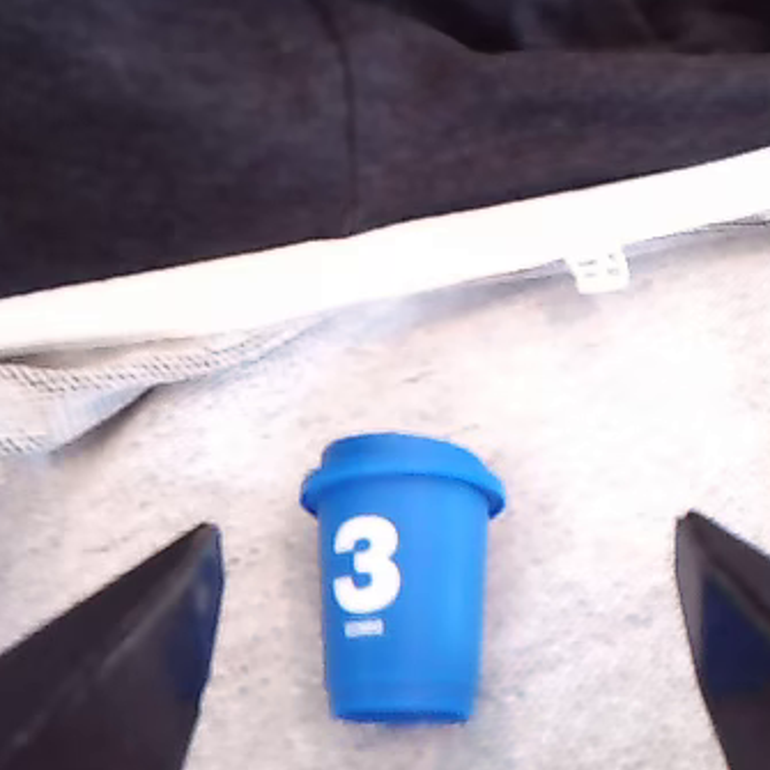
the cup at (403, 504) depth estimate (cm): 18
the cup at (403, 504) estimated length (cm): 5
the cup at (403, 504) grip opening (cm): 3
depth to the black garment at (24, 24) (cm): 18
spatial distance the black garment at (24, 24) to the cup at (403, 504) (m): 0.10
